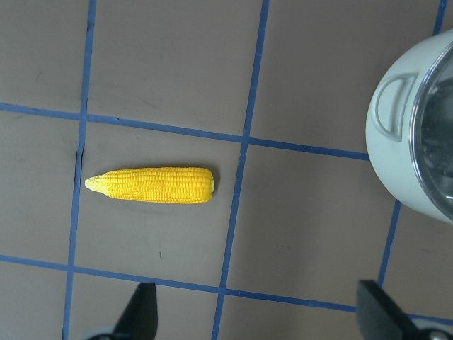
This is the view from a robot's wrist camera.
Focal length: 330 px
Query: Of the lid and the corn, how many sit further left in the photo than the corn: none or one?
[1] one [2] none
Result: [2]
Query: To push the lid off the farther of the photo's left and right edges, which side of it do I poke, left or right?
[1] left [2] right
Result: [2]
